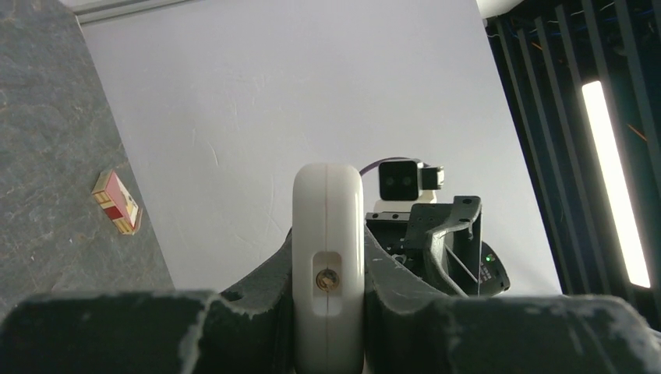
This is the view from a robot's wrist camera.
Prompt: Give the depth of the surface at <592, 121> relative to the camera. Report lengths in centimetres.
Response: 172.9cm.

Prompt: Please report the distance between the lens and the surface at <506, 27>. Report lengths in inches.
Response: 81.4in.

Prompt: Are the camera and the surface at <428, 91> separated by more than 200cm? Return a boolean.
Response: False

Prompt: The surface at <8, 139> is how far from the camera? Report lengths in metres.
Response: 0.386m.

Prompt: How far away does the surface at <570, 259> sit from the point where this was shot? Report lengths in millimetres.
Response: 2204mm.

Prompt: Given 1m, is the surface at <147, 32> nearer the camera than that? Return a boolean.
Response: True

